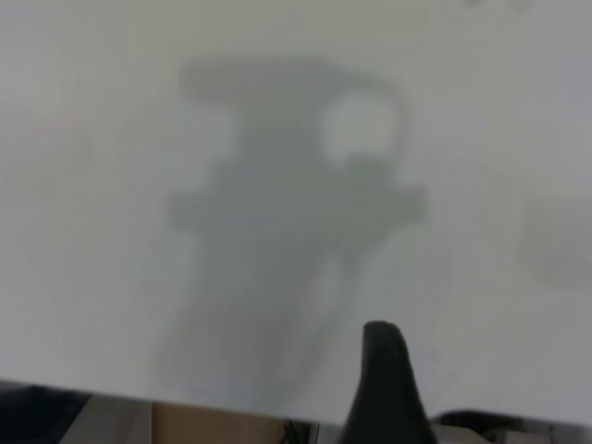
How far does the spot at (x=443, y=299) lie from the point of view of this shot? Give it in mm. Leave out the unit.
377
What's the depth to the spot at (x=543, y=254)? Give it in mm. Leave out the unit.
373
What's the distance from my viewpoint to the spot at (x=94, y=38)? Give it in mm. Leave out the unit.
342
From this vantage point, how far off is the spot at (x=512, y=200)? Give it in mm. Leave out the unit.
366
How far is the spot at (x=94, y=38) away from the spot at (x=282, y=311)? Give it in mm. Leave out the unit.
205
If I drew a straight line from the spot at (x=543, y=254) to the spot at (x=443, y=299), how long would it be? Give it in mm. Leave out the unit.
70
For this image, determine the depth of the spot at (x=282, y=311). Give it in mm. Leave out the unit.
377
